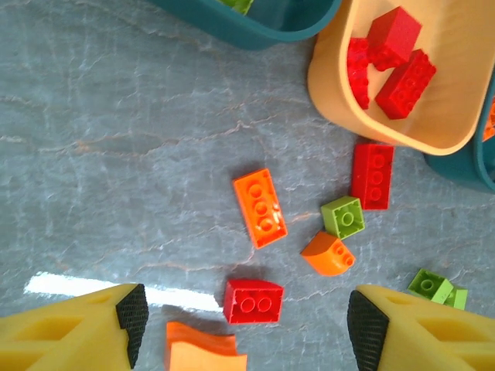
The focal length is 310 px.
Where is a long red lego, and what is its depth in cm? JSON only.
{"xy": [373, 158], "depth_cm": 29.0}
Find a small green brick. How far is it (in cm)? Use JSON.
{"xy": [343, 214], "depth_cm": 28.5}
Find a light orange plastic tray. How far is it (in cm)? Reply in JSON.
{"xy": [458, 31], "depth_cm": 30.5}
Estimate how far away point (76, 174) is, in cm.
22.0
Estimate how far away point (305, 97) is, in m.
0.281
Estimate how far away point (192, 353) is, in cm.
23.4
